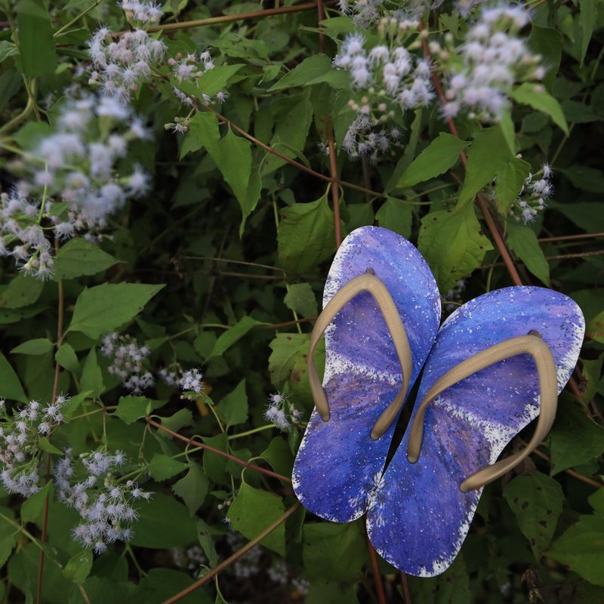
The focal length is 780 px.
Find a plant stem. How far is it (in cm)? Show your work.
Pixel: (216, 451)
Edge pixels: (146, 420), (290, 481)
Span in the image = sqrt((290 - 146)^2 + (481 - 420)^2) = 156 px
Physical span: about 13.4 cm
Depth = focal length * physical span / span in the image = 780 * 13.4 / 156 = 67.0 cm
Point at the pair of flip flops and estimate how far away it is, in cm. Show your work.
Pixel: (452, 395)
Edge pixels: (377, 550), (479, 296)
Span in the image = sqrt((479 - 377)^2 + (550 - 296)^2) = 274 px
Physical span: about 22.3 cm
Depth = focal length * physical span / span in the image = 780 * 22.3 / 274 = 63.5 cm
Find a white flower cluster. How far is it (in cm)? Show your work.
Pixel: (383, 88)
Edge pixels: (367, 153), (399, 22)
Span in the image = sqrt((399 - 367)^2 + (153 - 22)^2) = 135 px
Physical span: about 9.5 cm
Depth = focal length * physical span / span in the image = 780 * 9.5 / 135 = 54.9 cm
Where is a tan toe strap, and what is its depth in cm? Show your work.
Pixel: (392, 328)
Edge pixels: (362, 274), (371, 437)
Span in the image = sqrt((371 - 362)^2 + (437 - 274)^2) = 163 px
Physical span: about 13.0 cm
Depth = focal length * physical span / span in the image = 780 * 13.0 / 163 = 62.2 cm
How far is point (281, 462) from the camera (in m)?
0.677
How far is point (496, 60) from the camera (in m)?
0.484
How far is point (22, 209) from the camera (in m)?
0.563
